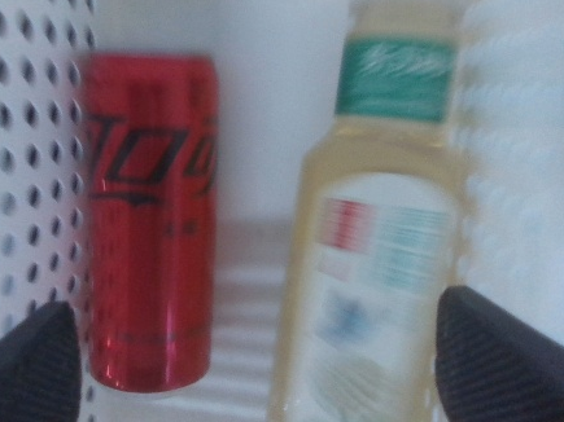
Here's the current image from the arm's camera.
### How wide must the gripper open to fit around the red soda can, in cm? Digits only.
5.0

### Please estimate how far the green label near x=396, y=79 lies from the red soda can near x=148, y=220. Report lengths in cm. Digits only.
10.5

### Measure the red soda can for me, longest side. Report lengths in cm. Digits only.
13.4

